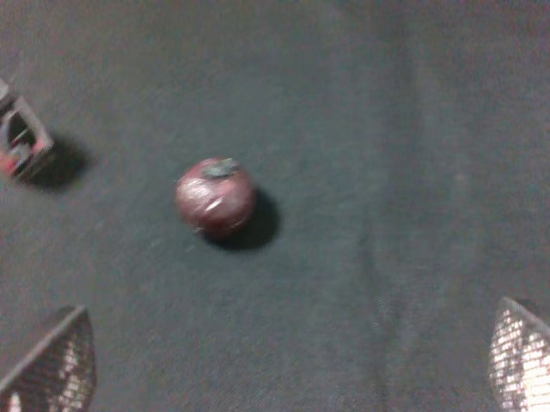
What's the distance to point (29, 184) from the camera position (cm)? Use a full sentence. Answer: The z-distance from the camera to point (29, 184) is 43.0 cm.
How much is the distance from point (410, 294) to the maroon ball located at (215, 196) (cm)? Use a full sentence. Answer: Measured point to point, point (410, 294) and the maroon ball located at (215, 196) are 16.0 cm apart.
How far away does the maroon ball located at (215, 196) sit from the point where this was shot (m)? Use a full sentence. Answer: The distance from the camera to the maroon ball located at (215, 196) is 0.367 m.
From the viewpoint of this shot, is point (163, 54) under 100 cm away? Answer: Yes.
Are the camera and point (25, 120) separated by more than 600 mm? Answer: No.
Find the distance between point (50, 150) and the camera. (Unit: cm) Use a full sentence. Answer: The z-distance from the camera to point (50, 150) is 44.3 cm.
